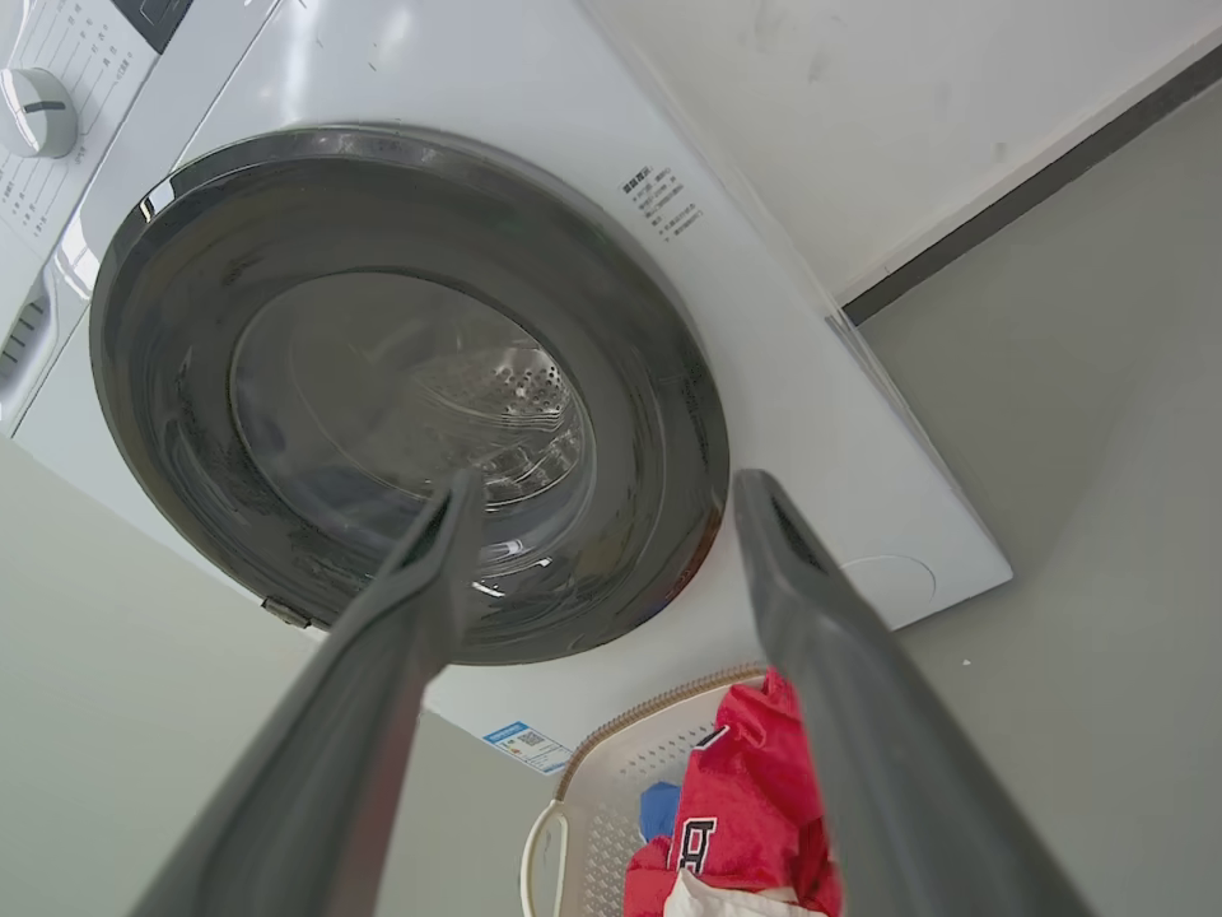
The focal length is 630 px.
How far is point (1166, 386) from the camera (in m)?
0.61
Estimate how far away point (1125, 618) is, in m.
0.51
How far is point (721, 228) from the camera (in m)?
0.40
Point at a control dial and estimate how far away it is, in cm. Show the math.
Position in the image: (35, 116)
Edge pixels: (33, 69), (33, 156)
Size in the image = 156 - 69 = 87 px
True size ≈ 5.4 cm
Distance from the camera = focal length × true size / size in the image = 630 × 5.4 / 87 = 39.1 cm
